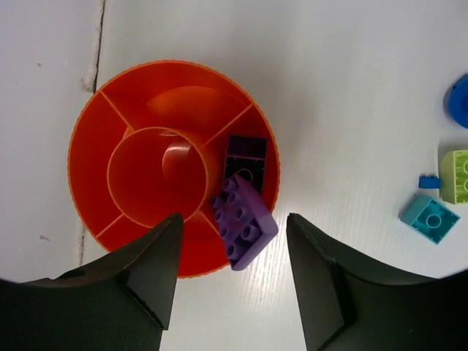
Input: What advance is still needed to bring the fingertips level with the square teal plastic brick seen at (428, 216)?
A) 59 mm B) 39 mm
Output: A
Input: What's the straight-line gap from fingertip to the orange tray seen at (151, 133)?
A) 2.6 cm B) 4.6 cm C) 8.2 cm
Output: C
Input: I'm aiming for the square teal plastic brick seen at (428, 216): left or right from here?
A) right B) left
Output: A
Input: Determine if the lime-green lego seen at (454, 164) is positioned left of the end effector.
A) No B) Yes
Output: A
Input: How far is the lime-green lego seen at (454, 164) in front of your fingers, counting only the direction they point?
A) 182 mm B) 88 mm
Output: B
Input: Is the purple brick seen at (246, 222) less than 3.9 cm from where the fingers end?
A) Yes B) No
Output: A
